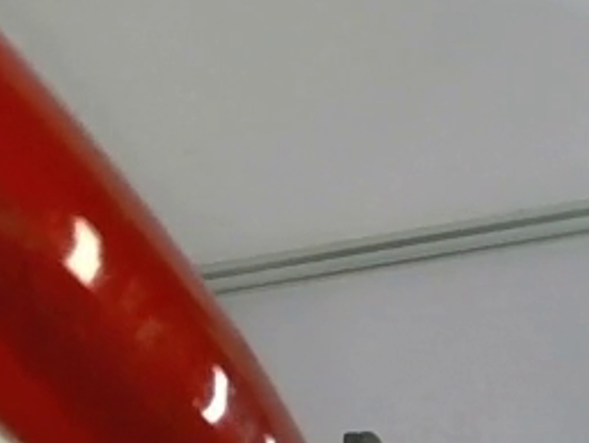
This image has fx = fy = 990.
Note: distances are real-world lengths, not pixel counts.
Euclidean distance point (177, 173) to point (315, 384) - 263 millimetres
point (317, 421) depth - 1006 millimetres
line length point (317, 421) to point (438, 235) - 238 millimetres
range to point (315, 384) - 1030 millimetres
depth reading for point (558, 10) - 803 millimetres
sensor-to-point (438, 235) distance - 1065 millimetres
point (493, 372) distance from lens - 985 millimetres
